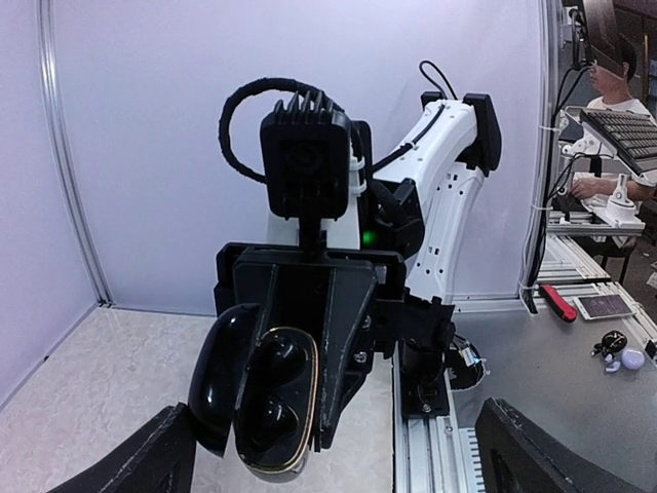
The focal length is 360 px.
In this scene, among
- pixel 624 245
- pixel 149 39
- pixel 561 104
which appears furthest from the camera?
pixel 624 245

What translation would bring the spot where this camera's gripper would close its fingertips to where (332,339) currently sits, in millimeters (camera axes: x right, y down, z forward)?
(0, -16, 40)

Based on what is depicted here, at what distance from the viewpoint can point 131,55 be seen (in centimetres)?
57.8

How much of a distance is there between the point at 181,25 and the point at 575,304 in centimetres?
97.0

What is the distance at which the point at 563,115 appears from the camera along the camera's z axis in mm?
524

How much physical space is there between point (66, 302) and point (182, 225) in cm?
36.8

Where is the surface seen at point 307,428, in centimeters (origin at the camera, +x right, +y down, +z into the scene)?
(-0.7, 5.3, 9.7)

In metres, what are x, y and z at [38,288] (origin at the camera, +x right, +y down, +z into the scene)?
(-0.645, 0.091, 0.619)

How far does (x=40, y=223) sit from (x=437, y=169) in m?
0.805

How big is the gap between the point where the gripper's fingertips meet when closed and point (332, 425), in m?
0.022

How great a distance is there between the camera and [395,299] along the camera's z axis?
18.8 cm

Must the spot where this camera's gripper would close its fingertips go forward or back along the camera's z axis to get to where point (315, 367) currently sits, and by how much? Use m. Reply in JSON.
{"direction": "forward", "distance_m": 0.018}

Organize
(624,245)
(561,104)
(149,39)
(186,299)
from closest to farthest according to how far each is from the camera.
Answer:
(561,104)
(149,39)
(186,299)
(624,245)

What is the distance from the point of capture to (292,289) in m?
0.160

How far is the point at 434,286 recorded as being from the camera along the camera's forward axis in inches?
18.05

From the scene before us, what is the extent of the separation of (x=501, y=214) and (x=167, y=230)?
0.689 metres

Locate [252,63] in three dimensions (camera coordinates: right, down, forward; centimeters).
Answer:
(-13.7, -32.4, 57.6)

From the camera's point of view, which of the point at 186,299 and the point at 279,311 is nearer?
the point at 279,311

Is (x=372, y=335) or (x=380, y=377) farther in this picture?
(x=380, y=377)

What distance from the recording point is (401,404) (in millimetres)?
490

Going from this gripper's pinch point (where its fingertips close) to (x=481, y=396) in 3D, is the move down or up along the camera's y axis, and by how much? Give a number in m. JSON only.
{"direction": "down", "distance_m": 0.177}

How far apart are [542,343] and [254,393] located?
63.6 cm

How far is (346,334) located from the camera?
0.136m

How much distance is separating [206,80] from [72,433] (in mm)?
659

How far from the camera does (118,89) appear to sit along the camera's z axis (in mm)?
610

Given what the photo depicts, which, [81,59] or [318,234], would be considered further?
[81,59]

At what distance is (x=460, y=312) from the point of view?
68.4 centimetres
